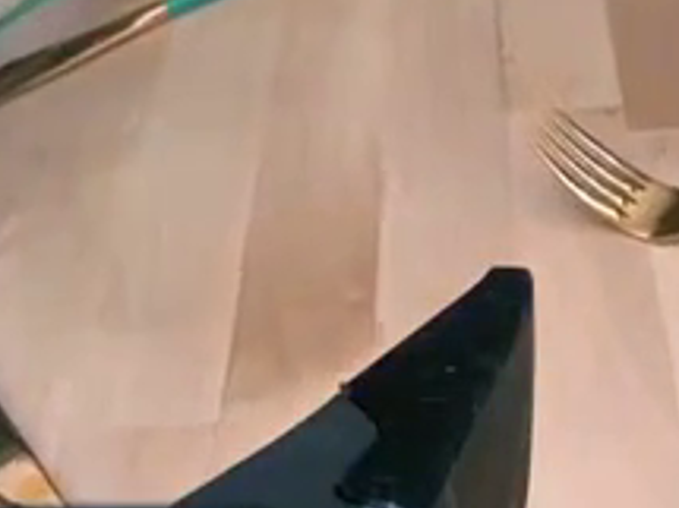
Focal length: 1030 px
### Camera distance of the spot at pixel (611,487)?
Roughly 30.0 centimeters from the viewpoint.

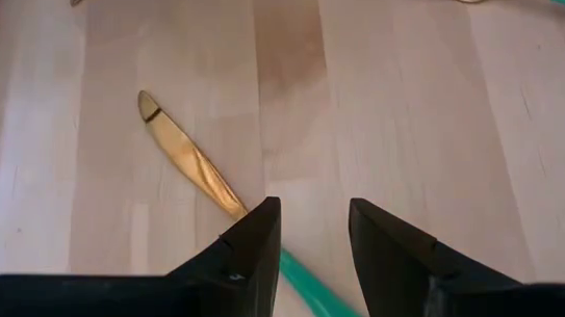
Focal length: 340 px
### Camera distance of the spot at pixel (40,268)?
Roughly 23.3 centimeters from the viewpoint.

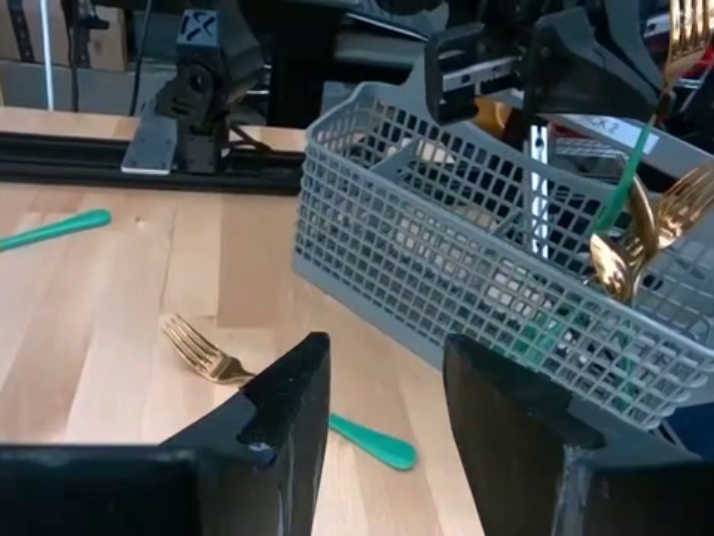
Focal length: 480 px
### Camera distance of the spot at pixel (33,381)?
Roughly 32.4 centimeters from the viewpoint.

